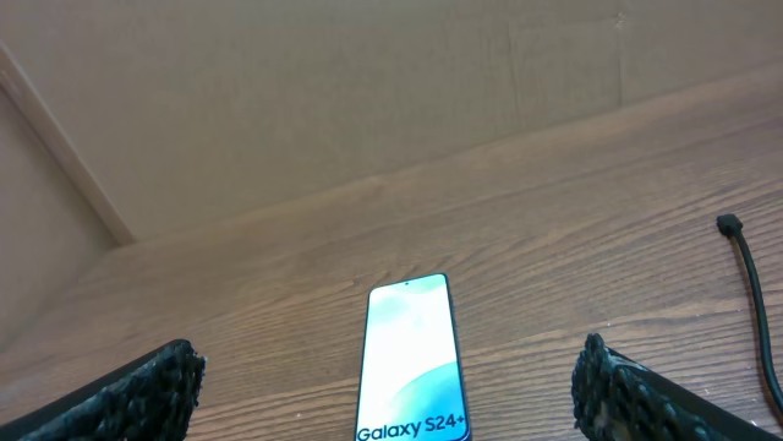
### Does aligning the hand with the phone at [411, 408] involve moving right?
Yes.

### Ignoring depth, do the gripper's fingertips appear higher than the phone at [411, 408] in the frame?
Yes.

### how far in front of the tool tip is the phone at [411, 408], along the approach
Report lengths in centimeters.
About 10.8 cm.

